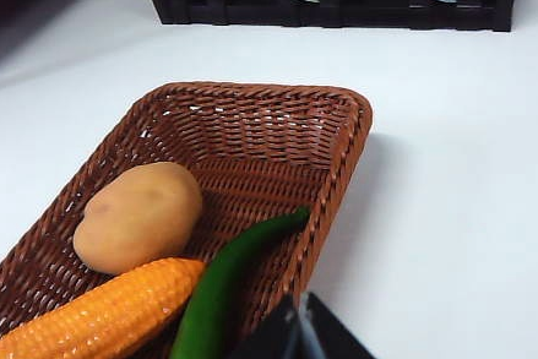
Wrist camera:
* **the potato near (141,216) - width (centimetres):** 8
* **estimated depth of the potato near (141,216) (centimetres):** 35
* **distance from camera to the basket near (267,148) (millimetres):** 440
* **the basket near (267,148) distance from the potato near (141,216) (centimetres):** 13
